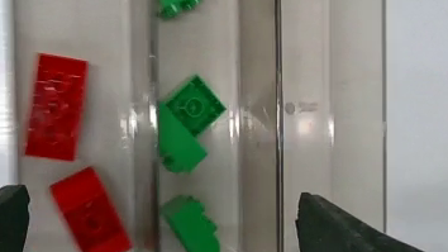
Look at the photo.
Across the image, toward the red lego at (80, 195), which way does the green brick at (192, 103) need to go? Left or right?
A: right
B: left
B: left
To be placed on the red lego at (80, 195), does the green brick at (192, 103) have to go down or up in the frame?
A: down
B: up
A: down
